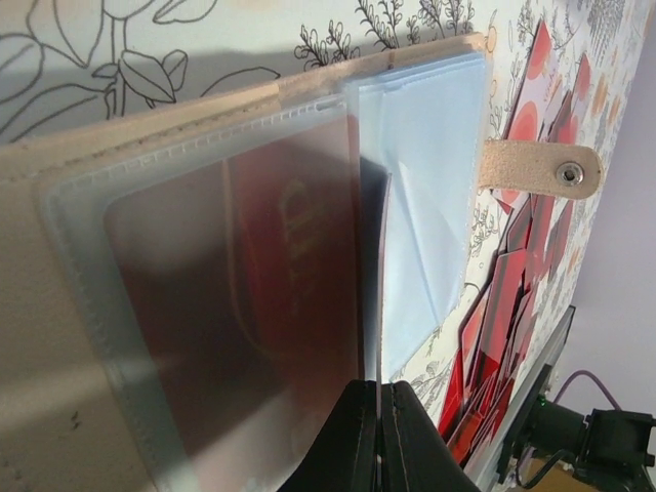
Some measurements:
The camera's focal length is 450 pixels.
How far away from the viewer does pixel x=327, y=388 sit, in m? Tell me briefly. From where the picture was taken, pixel x=327, y=388 is about 0.115 m away.
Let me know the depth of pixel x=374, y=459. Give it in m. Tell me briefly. From the lens, pixel x=374, y=459 is about 0.066 m away.
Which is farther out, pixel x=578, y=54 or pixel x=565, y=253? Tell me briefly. Between pixel x=578, y=54 and pixel x=565, y=253, the one lying at greater depth is pixel x=565, y=253.
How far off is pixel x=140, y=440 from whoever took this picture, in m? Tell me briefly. Pixel x=140, y=440 has a depth from the camera of 0.074 m.
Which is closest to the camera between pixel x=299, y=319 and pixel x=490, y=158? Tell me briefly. Comparing pixel x=299, y=319 and pixel x=490, y=158, the smaller distance from the camera belongs to pixel x=299, y=319.
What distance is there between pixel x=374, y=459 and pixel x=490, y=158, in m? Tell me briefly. distance from pixel x=374, y=459 to pixel x=490, y=158 is roughly 0.138 m
